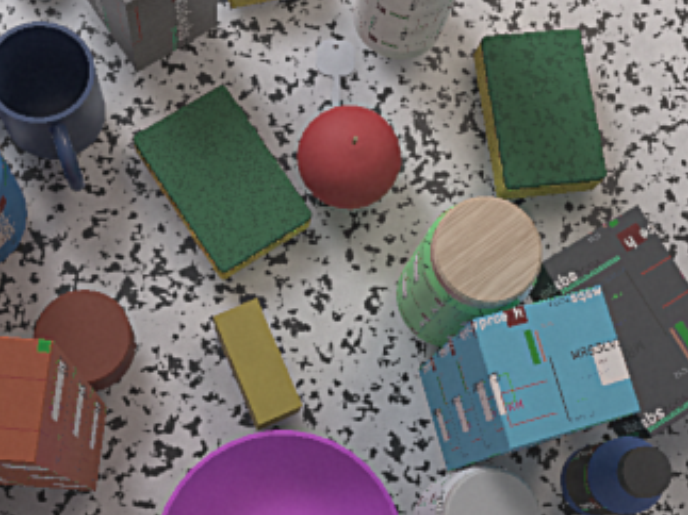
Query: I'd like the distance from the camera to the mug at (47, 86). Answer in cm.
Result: The mug at (47, 86) sits about 88.9 cm away.
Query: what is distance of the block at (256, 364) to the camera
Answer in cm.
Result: Its depth is about 81.9 cm.
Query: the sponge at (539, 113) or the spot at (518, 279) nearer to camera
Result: The closer one is the spot at (518, 279).
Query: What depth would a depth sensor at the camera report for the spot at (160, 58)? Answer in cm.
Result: That's 90.3 cm.
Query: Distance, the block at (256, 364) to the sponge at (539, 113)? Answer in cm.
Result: Just about 26.2 cm.
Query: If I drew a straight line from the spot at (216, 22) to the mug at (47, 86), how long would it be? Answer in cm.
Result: Roughly 12.3 cm.
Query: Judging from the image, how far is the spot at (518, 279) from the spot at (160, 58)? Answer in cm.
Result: Somewhere around 32.0 cm.
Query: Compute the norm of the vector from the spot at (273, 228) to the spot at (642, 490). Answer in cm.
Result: Roughly 29.1 cm.
